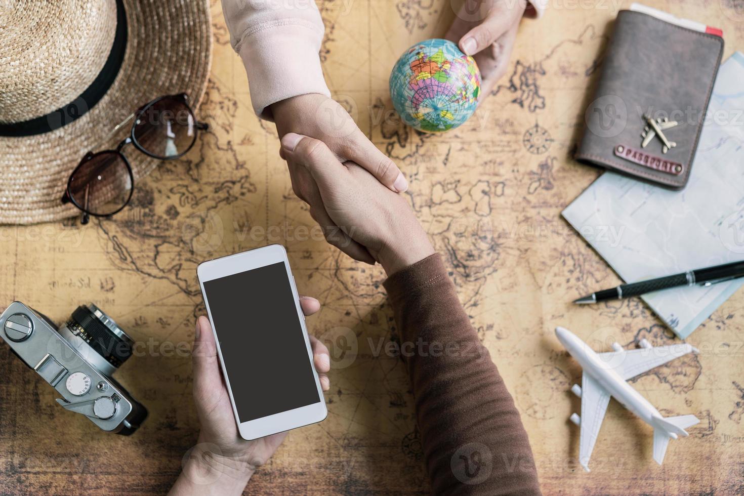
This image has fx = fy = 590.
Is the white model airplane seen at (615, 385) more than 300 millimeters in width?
Nope

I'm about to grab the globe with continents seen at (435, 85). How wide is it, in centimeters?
7.3 centimeters

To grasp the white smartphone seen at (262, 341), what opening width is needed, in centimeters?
7.1 centimeters

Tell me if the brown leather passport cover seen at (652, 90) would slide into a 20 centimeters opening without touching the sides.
Yep

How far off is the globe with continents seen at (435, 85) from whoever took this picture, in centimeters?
45.9 centimeters

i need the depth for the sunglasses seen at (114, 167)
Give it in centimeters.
51.2 centimeters

